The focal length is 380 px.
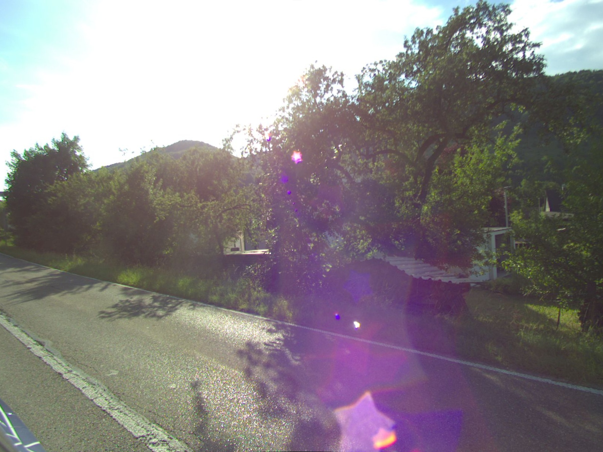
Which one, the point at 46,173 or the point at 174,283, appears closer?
the point at 174,283

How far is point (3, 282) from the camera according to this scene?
1135cm

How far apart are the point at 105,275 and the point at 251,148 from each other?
19.7 ft

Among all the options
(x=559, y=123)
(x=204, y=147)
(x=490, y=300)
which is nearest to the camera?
(x=559, y=123)

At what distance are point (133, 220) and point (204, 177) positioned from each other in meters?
5.40

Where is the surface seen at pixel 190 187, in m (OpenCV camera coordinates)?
(-6.50, -2.21, 22.06)

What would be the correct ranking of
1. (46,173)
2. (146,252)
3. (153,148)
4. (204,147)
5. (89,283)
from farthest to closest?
1. (46,173)
2. (153,148)
3. (204,147)
4. (146,252)
5. (89,283)

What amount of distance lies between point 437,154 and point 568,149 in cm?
412

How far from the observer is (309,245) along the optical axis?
9.52m

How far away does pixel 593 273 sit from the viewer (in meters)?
6.44

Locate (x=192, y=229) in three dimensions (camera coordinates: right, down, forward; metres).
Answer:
(-3.25, 0.12, 11.17)

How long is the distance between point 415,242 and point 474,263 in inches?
78.5

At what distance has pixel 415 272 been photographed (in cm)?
813

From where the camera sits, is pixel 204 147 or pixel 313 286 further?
pixel 204 147

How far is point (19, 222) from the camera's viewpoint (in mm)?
27193

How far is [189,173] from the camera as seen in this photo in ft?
66.2

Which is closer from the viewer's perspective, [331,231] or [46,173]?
[331,231]

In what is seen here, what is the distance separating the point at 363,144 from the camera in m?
10.1

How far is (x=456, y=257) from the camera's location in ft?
32.9

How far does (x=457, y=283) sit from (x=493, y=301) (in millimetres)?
6995

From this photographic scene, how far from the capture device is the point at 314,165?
856 centimetres

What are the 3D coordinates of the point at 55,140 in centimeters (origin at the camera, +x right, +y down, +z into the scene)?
(-1938, -660, 2960)

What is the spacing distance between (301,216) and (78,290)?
5961mm
